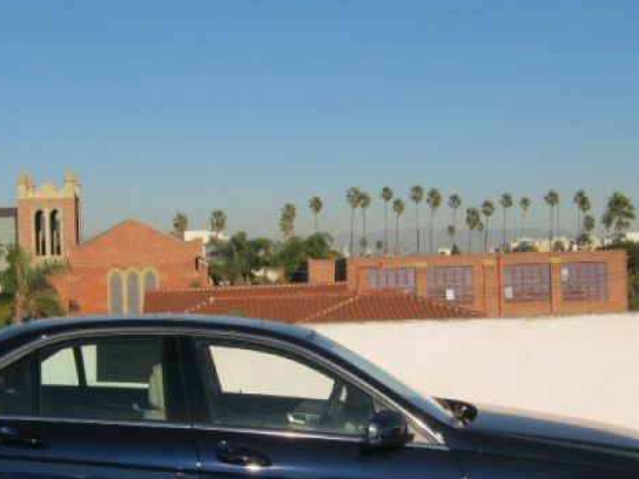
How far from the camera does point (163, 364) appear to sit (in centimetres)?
491

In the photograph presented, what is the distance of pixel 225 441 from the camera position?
15.4ft

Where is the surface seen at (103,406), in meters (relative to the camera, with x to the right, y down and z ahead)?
(-1.00, 0.78, 4.85)

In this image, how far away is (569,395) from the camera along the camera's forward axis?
7.93 m

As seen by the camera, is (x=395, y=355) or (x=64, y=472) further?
(x=395, y=355)

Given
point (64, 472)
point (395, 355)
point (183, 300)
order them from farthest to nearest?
point (183, 300), point (395, 355), point (64, 472)

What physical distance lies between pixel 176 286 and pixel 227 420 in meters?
74.9

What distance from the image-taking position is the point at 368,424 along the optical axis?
4.78 meters

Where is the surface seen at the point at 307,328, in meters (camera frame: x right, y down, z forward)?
(-0.07, 0.55, 6.48)

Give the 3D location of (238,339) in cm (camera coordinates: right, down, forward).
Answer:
(-38, 47, 500)

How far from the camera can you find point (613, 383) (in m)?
7.93

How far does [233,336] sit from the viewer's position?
5.00 meters

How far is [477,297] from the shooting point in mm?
77542

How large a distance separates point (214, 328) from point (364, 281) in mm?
70791

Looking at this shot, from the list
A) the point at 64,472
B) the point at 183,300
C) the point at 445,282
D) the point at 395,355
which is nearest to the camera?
the point at 64,472

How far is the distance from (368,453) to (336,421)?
237mm

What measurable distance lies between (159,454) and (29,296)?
78.7ft

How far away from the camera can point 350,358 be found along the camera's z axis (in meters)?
5.20

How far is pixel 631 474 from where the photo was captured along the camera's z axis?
486 centimetres

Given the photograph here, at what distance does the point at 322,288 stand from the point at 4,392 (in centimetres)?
5705

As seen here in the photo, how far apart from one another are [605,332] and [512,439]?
331 centimetres

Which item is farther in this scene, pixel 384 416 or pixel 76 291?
pixel 76 291

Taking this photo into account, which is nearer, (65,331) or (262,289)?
(65,331)
